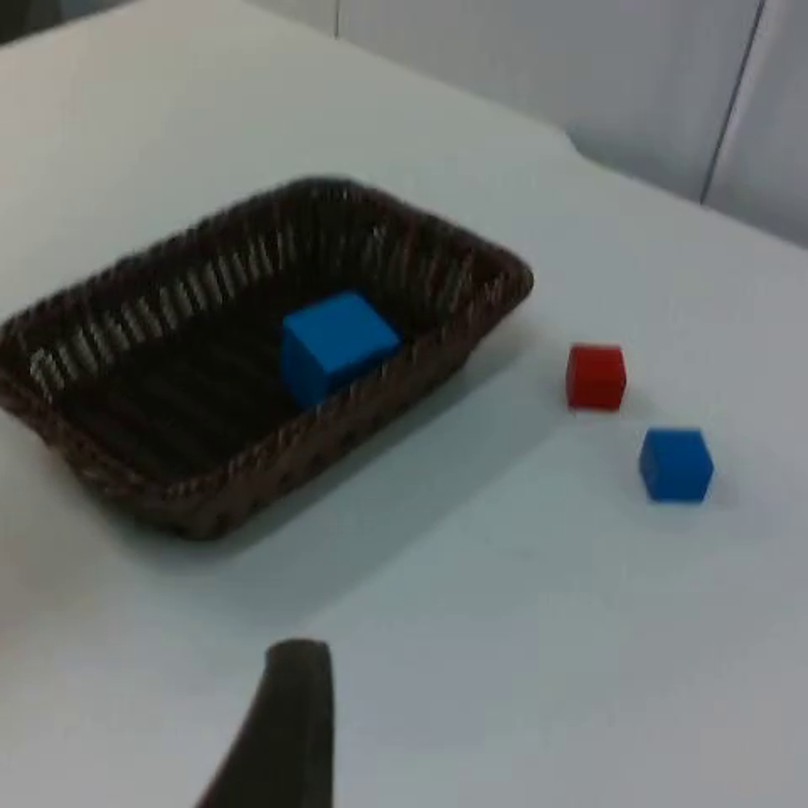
Is the blue cube @ x=339, y=337 small enough across to fit a 100 millimeters opening?
(A) No
(B) Yes

B

